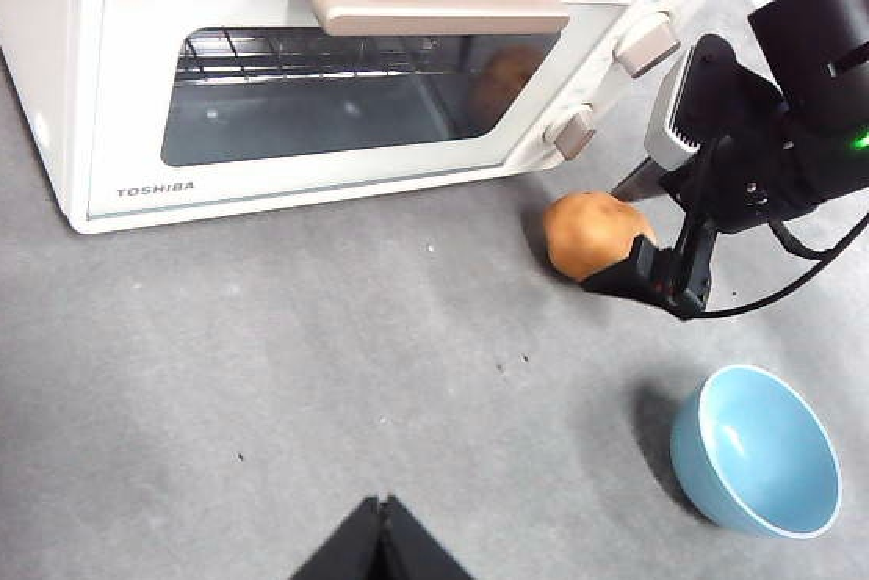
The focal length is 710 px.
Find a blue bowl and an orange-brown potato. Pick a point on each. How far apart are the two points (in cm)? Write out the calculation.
Blue bowl: at (755, 452), depth ≈ 52.1 cm
Orange-brown potato: at (591, 234), depth ≈ 50.1 cm
Difference across the image ≈ 19.9 cm
Depth difference = 52.1 − 50.1 = 2.0 cm
Distance = √(difference across the image² + depth difference²) = √(19.9² + 2.0²) = 20.0 cm
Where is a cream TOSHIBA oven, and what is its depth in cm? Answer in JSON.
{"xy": [307, 110], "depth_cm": 46.8}
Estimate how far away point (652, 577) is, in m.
0.458
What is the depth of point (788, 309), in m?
0.638
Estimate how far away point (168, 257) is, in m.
0.418
